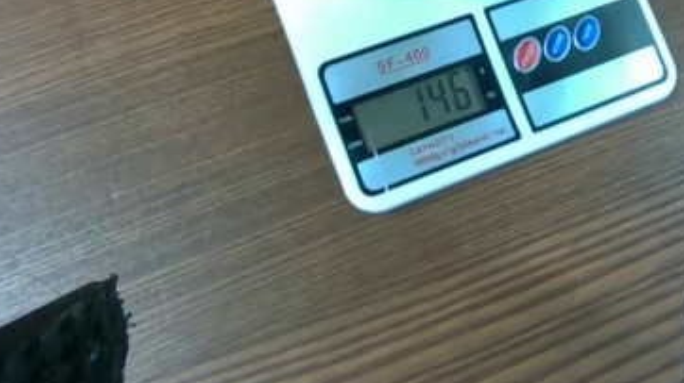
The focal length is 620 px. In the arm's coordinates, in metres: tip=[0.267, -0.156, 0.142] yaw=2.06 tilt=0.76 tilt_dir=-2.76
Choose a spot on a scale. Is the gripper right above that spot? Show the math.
Scale: pixel (478, 85)
Where the gripper would land: (384, 302)
Gap right in the image ≈ 0.036 m
Gap up in the image ≈ 0.084 m
Image right, in the arm's axes = (cos(yaw), sin(yaw)) = (cos(2.06), sin(2.06)) = (-0.470, 0.883)
Image up, in the arm's axes = (-sin(yaw), cos(yaw)) = (-0.883, -0.470)
Move = gap right × image right + gap up × image up = 0.036 × (-0.470, 0.883) + 0.084 × (-0.883, -0.470) = (-0.091, -0.008) m
Goal = tip + move = (0.267, -0.156) + (-0.091, -0.008) = (0.176, -0.164) m
Length of the move = √((-0.091)² + (-0.008)²) = 0.091 m
Lined up (within 0.02 m)? 0.091 ≥ 0.02, so no
